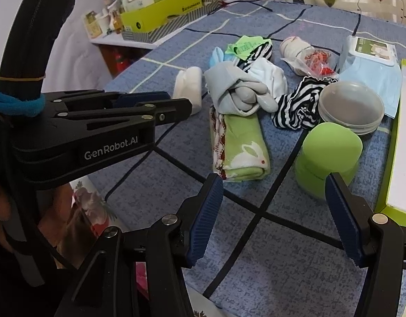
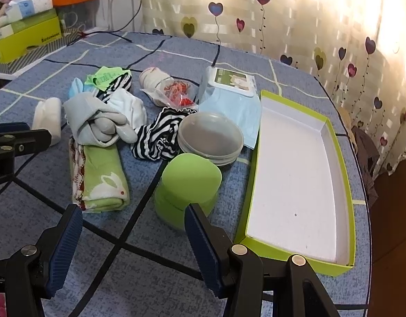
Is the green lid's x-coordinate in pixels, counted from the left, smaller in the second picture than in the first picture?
yes
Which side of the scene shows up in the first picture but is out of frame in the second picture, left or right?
left
